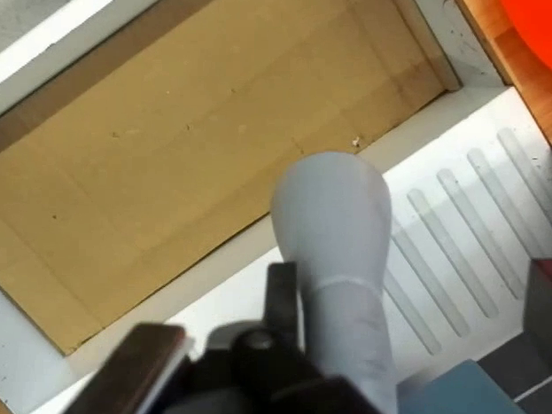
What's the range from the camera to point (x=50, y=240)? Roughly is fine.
That's 0.44m.
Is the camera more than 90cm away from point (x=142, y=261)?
No
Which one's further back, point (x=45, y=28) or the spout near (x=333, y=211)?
I'd go with point (x=45, y=28).
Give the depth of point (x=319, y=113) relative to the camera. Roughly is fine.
Approximately 0.42m.
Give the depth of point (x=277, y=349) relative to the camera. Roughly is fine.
It's roughly 0.12m from the lens.
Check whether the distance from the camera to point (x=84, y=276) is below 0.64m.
Yes
